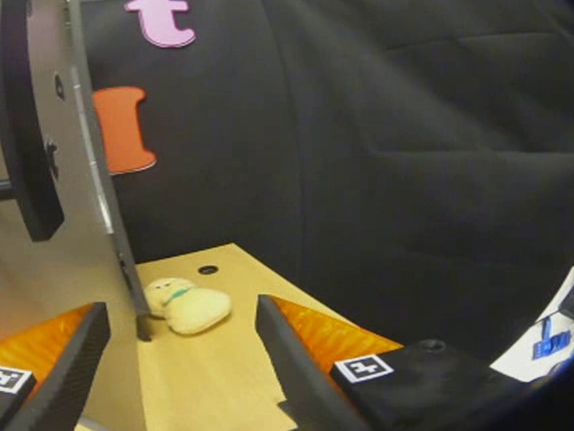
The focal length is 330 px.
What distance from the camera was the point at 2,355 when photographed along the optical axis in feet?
0.246

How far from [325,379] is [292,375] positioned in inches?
0.87

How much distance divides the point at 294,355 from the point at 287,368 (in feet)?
0.038

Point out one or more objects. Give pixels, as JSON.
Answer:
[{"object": "tabletop", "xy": [208, 393]}]

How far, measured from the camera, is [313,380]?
9.9 cm

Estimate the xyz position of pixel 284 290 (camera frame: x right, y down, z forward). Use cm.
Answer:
(0.2, 21.1, 80.0)

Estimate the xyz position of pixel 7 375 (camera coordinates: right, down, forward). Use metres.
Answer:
(-0.076, 0.060, 0.061)

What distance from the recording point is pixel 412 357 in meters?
0.103

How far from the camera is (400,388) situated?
0.085 m

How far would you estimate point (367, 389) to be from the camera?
87 mm

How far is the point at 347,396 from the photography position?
0.089 meters

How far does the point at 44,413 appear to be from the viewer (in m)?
0.057

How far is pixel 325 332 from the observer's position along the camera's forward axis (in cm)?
13.1
